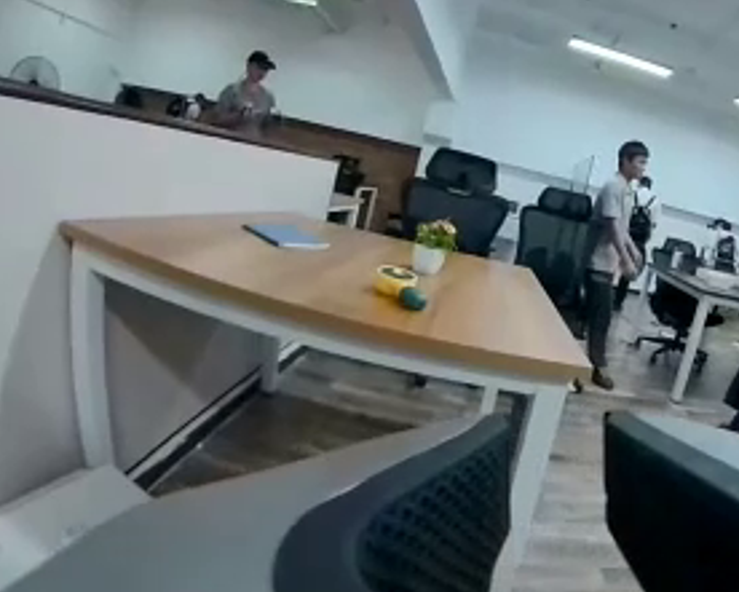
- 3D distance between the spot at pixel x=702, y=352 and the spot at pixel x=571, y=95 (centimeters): 385.6
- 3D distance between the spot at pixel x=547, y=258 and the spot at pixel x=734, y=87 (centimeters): 474.0
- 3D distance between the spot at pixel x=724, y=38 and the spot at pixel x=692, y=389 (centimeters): 408.6
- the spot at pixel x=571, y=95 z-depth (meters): 4.564
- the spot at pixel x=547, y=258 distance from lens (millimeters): 2347
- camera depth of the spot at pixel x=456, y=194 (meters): 1.880
